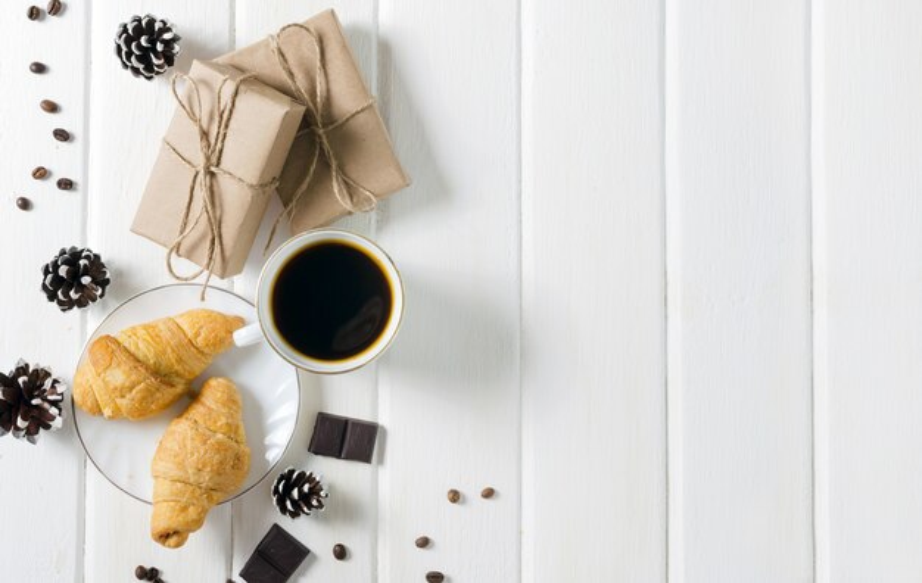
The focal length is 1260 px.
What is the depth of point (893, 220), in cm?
88.5
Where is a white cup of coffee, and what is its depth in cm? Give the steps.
Location: (327, 302)
Edges: (234, 333), (399, 280)
Size in pixels = sqrt((399 - 234)**2 + (333 - 280)**2) = 173 px
True size ~ 11.1 cm
Depth = focal length * true size / size in pixels = 1260 * 11.1 / 173 = 80.8 cm
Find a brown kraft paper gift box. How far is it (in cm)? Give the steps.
Location: (339, 105)
Edges: (295, 25), (348, 211)
Size in pixels = sqrt((348 - 295)**2 + (211 - 25)**2) = 193 px
True size ~ 12.8 cm
Depth = focal length * true size / size in pixels = 1260 * 12.8 / 193 = 83.6 cm
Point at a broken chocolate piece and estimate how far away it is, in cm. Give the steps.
Location: (343, 437)
Edges: (314, 433), (374, 442)
Size in pixels = sqrt((374 - 314)**2 + (442 - 433)**2) = 61 px
True size ~ 4.2 cm
Depth = focal length * true size / size in pixels = 1260 * 4.2 / 61 = 86.8 cm
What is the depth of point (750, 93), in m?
0.88
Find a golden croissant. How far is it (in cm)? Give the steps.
Location: (198, 463)
Edges: (164, 545), (230, 382)
Size in pixels = sqrt((230 - 164)**2 + (545 - 382)**2) = 176 px
True size ~ 11.3 cm
Depth = focal length * true size / size in pixels = 1260 * 11.3 / 176 = 80.9 cm
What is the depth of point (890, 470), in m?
0.88
